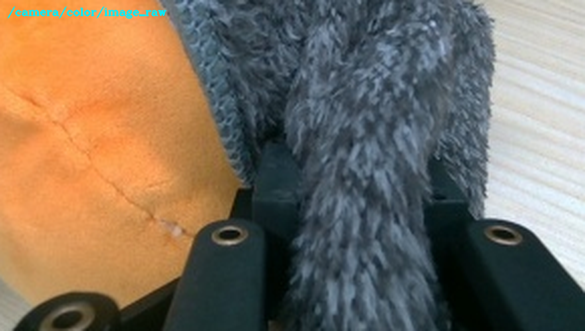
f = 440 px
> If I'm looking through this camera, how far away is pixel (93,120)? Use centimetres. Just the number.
11.1
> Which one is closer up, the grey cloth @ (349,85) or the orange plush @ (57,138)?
grey cloth
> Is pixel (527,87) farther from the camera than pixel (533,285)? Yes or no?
Yes.
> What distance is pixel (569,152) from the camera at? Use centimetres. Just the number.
20.3
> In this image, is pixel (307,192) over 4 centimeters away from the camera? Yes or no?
Yes.
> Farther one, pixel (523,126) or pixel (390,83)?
pixel (523,126)
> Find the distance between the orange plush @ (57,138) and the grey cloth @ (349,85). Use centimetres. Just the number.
7.5
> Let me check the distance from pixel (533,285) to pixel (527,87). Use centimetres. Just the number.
19.4
